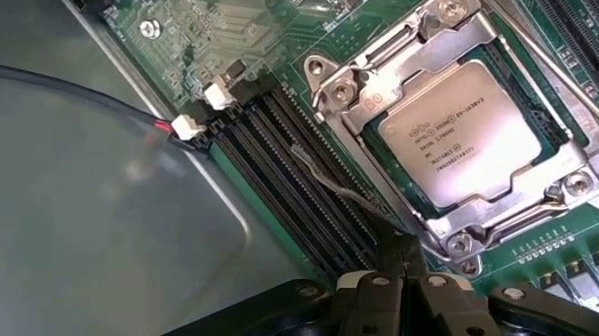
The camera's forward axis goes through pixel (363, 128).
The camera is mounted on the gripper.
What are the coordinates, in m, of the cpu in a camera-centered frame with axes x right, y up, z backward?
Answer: (0.032, 0.000, -0.149)
